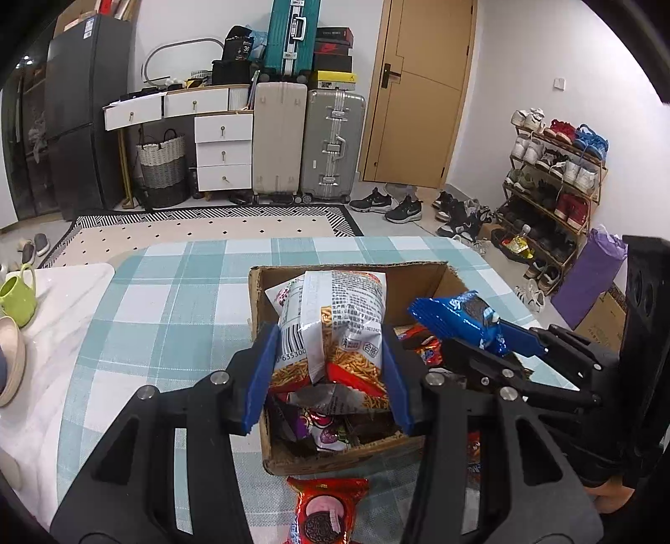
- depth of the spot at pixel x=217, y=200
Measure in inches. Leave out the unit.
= 75.6
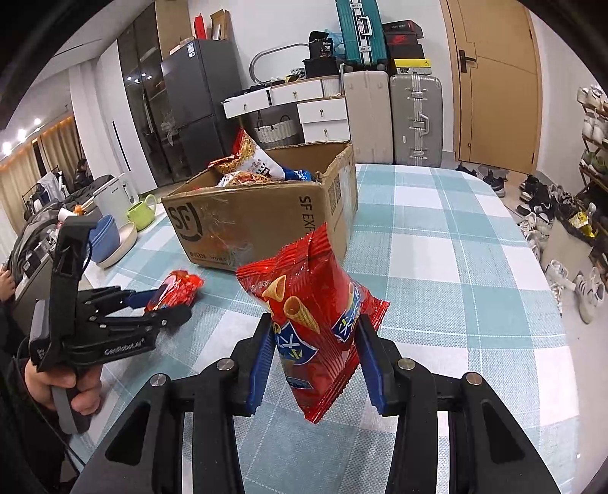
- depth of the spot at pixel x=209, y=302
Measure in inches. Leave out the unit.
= 10.2
